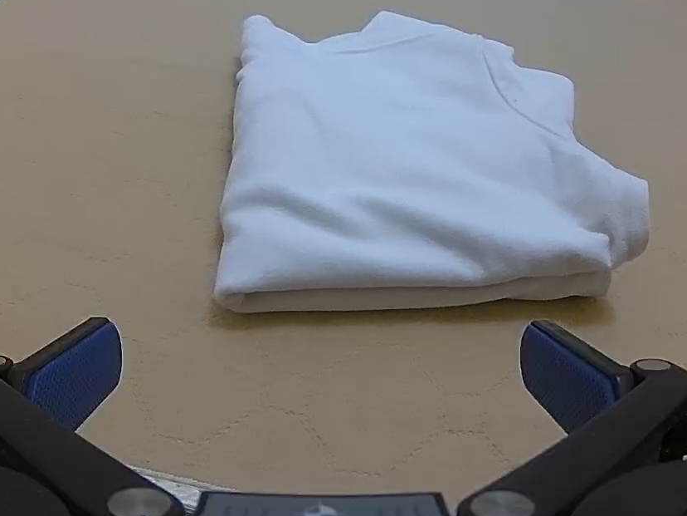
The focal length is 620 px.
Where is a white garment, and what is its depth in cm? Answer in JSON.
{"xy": [405, 165], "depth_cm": 36.3}
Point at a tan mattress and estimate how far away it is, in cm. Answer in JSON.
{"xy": [36, 184], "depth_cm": 38.4}
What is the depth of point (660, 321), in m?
0.340
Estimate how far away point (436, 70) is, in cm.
45.1
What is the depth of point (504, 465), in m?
0.260
